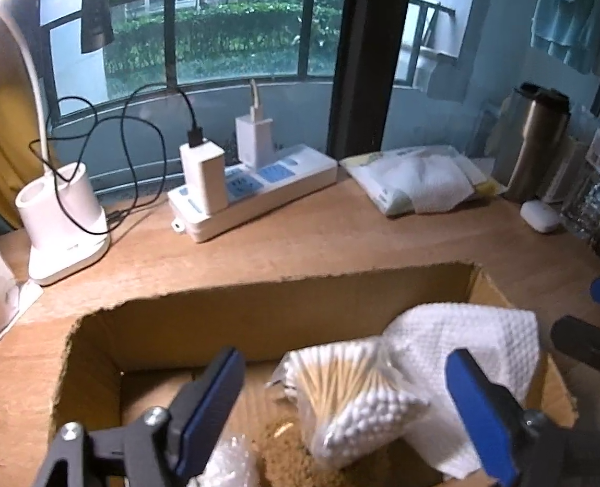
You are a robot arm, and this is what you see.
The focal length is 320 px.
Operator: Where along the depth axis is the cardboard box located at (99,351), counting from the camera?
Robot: 164 mm.
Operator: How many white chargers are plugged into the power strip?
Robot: Two
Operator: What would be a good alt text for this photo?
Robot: A gripper reaches toward a bag of cotton swabs in an open box on a wooden desk by a window.
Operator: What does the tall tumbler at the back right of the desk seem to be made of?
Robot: Metal, with a dark lid
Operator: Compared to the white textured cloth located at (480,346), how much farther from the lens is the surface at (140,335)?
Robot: 29 mm behind.
